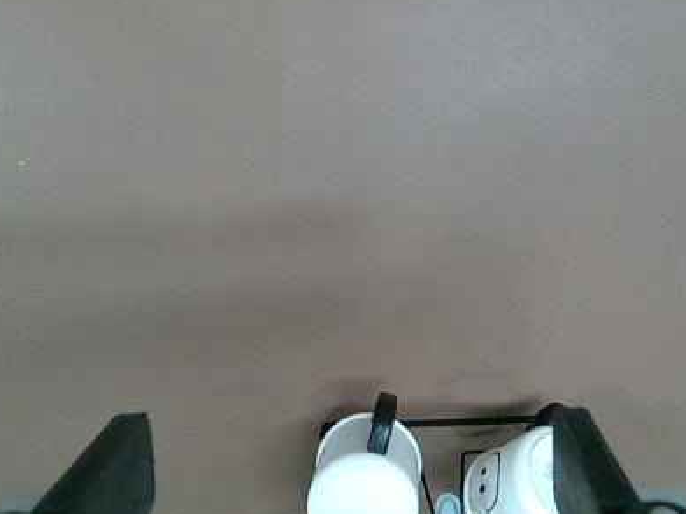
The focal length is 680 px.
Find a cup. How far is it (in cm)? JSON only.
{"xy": [362, 506], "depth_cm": 51.2}
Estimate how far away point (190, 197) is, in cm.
62.8
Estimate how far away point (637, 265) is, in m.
0.630
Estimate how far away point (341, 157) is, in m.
0.624
